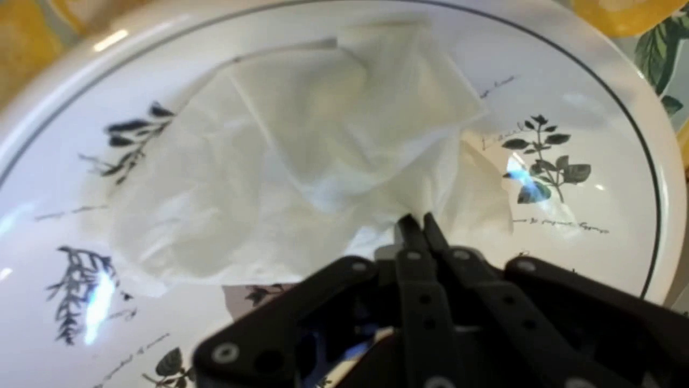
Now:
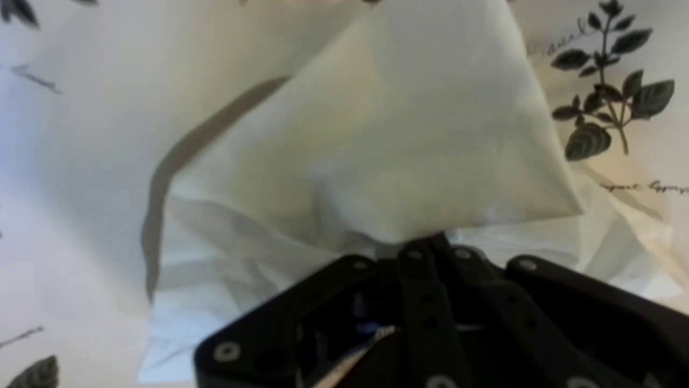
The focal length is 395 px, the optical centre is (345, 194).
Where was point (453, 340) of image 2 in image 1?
on the gripper
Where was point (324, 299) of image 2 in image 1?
on the gripper
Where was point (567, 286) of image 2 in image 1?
on the gripper
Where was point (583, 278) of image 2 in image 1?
on the gripper
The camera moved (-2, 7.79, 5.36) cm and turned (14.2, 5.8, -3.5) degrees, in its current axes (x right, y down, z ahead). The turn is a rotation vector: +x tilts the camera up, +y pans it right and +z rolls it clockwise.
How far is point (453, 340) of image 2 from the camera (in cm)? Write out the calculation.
In image 1: it moves with the camera, so can't triangulate
Estimated depth: about 8.2 cm
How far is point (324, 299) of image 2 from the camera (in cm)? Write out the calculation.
In image 1: it moves with the camera, so can't triangulate
Estimated depth: about 10.3 cm
